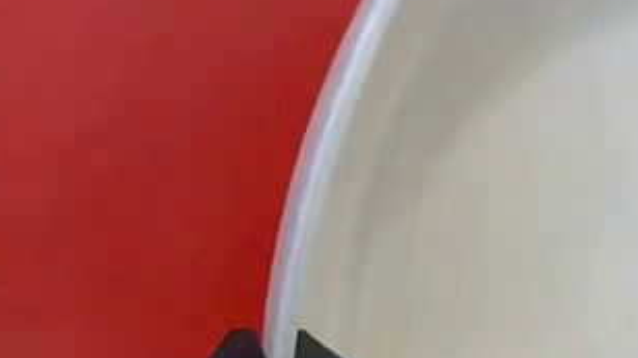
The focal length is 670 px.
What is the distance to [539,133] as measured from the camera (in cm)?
13.5

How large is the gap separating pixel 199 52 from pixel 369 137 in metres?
0.054

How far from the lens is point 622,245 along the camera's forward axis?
0.146m

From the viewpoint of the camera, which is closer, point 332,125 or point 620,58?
point 332,125

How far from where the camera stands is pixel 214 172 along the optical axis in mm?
150

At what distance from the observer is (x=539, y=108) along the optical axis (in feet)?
0.441

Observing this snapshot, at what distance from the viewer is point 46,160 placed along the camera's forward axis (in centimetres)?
13.4

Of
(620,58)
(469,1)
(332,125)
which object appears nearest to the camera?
(332,125)

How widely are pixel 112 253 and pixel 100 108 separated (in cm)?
3.1

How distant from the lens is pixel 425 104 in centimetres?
12.1

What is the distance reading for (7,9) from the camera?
132 millimetres

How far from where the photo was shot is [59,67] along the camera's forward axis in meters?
0.136

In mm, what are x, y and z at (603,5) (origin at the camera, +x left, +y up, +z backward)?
(-51, 31, -135)

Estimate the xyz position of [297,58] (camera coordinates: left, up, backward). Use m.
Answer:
(0.006, 0.028, -0.160)

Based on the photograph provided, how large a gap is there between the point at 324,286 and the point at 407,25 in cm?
4.4

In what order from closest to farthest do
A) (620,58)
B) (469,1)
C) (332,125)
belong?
(332,125) < (469,1) < (620,58)

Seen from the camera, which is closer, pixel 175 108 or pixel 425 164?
pixel 425 164

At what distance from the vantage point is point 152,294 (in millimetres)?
143

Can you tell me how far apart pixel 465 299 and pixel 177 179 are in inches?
2.55

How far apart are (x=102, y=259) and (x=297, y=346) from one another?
59 mm

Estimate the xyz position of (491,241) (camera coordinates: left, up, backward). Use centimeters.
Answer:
(-3.2, -1.2, -13.5)

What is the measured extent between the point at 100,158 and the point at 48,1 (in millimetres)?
34

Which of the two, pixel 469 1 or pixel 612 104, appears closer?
pixel 469 1
